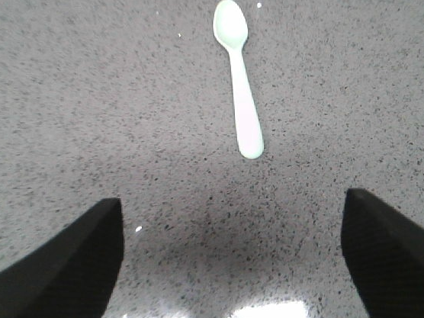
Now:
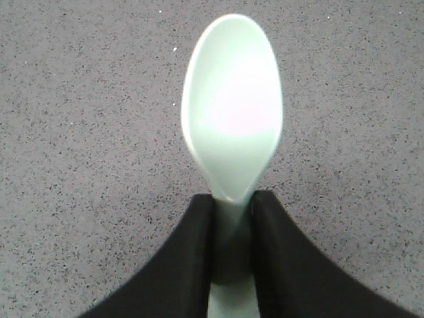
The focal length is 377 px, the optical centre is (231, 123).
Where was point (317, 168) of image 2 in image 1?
[321, 85]
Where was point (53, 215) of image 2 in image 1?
[16, 134]
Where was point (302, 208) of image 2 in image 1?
[305, 127]
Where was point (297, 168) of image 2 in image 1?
[298, 84]
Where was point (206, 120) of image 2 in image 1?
moved
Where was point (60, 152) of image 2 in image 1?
[23, 65]
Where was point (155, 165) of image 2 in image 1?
[137, 81]
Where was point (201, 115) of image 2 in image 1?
moved
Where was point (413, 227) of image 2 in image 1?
out of view
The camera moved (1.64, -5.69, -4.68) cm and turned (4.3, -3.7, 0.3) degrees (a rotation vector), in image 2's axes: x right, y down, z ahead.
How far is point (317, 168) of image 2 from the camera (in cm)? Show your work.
Same point in image 1: (321, 85)
Lens distortion: small
Without the rotation = (321, 85) rotated by (-4.3, 3.7, -0.3) degrees = (347, 112)
Disparity in y = 112 - 168 = -56 px
Pixels from centre = 112 - 123 = -11 px
Depth = (focal length · move down - pixels from centre · move ahead) / disparity = (377 · (-5.69) - (-11) · (-4.68)) / (-56) = (-2145.13 - 51.48) / (-56) = -2196.61 / (-56) = 39.2 cm
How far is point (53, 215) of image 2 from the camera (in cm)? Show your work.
Same point in image 1: (16, 134)
Lens distortion: small
Without the rotation = (16, 134) rotated by (-4.3, 3.7, -0.3) degrees = (46, 163)
Disparity in y = 163 - 215 = -52 px
Pixels from centre = 163 - 123 = 40 px
Depth = (focal length · move down - pixels from centre · move ahead) / disparity = (377 · (-5.69) - 40 · (-4.68)) / (-52) = (-2145.13 - (-187.2)) / (-52) = -1957.93 / (-52) = 37.7 cm
